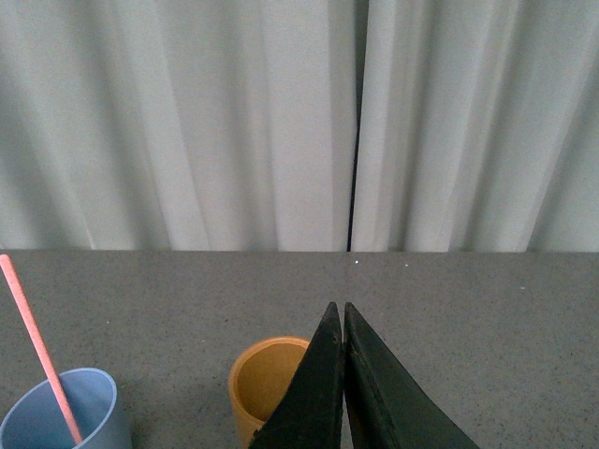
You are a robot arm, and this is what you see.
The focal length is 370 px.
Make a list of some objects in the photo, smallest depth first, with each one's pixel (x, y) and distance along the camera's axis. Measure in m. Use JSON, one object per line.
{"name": "blue cup", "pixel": [36, 421], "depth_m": 0.297}
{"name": "orange cup", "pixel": [259, 379], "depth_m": 0.307}
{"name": "white curtain", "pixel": [226, 124], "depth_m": 0.553}

